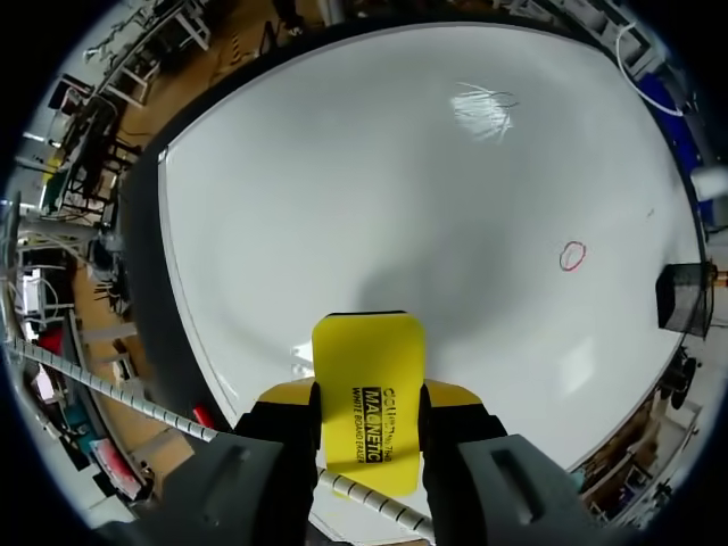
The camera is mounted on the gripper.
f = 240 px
Prompt: What's the depth of the surface at (530,127) in this frame?
A: 26.2 centimeters
B: 8.9 centimeters
C: 45.0 centimeters
D: 15.3 centimeters
Response: D: 15.3 centimeters

Prompt: Compute the depth of the surface at (337,237) in camera coordinates.
A: 27.4 centimeters
B: 16.9 centimeters
Response: B: 16.9 centimeters

Prompt: What's the range from the camera to the surface at (204,332)?
A: 6.1 centimeters
B: 18.1 centimeters
C: 31.1 centimeters
D: 10.5 centimeters
Response: B: 18.1 centimeters

Prompt: What's the z-distance of the surface at (248,282) from the camera?
A: 81.4 centimeters
B: 37.8 centimeters
C: 17.6 centimeters
Response: C: 17.6 centimeters

